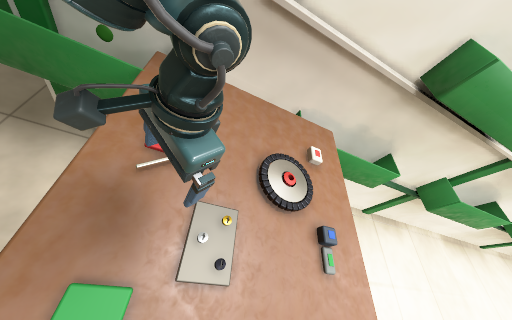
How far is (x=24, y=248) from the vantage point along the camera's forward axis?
0.33 meters

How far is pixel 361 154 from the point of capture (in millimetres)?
1301

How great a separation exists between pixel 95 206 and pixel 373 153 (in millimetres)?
1445

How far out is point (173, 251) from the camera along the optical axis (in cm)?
42.6

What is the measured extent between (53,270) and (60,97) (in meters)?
0.37

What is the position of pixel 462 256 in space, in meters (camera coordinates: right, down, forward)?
(2.739, 1.280, 2.518)

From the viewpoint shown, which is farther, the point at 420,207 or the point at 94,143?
the point at 420,207

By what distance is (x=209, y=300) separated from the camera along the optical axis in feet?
1.35

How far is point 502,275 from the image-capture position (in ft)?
9.01

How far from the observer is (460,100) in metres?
0.75

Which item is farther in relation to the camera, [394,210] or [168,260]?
[394,210]

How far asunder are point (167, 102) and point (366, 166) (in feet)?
3.90

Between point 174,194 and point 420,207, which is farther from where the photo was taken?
point 420,207

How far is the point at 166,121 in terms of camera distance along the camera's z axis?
0.563 feet

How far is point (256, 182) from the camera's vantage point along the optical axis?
62.6 cm

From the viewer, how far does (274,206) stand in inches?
24.02

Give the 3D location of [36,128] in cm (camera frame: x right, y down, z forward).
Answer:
(-128.6, -18.4, 111.2)

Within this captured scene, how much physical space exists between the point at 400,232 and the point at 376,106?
1931 millimetres

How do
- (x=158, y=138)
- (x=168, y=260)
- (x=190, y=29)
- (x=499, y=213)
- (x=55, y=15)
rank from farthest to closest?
(x=499, y=213) → (x=55, y=15) → (x=168, y=260) → (x=158, y=138) → (x=190, y=29)

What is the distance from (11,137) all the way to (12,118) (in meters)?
0.13

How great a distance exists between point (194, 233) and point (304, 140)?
0.61 meters

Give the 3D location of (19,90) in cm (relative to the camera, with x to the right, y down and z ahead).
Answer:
(-146.1, -42.9, 117.3)

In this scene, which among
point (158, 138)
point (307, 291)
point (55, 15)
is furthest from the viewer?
point (55, 15)
